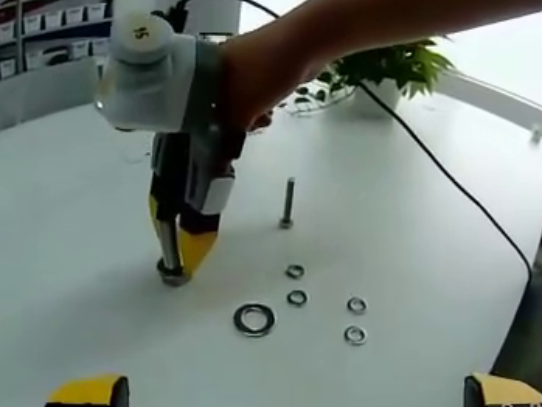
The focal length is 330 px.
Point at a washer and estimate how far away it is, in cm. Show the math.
Position in the image: (243, 309)
Edge pixels: (233, 320), (275, 320)
Apparent size = 275 - 233 = 42 px
True size ≈ 3.5 cm
Distance from the camera = focal length · true size / apparent size = 330 · 3.5 / 42 = 27.5 cm
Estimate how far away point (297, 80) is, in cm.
21.0
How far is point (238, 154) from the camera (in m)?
0.23
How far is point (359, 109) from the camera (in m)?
0.89
